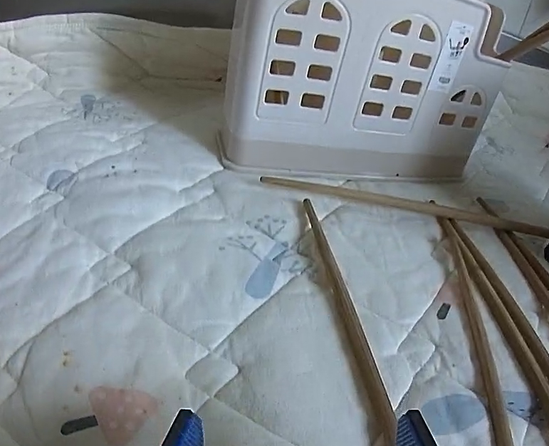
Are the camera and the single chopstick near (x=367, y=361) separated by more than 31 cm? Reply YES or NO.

NO

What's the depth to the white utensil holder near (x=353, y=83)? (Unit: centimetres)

26 cm

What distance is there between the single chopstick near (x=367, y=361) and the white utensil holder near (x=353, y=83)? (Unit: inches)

7 in

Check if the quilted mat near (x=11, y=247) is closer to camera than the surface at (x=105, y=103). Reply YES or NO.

YES

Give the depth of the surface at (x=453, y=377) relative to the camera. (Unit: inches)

7 in

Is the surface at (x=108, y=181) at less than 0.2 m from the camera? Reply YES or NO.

NO

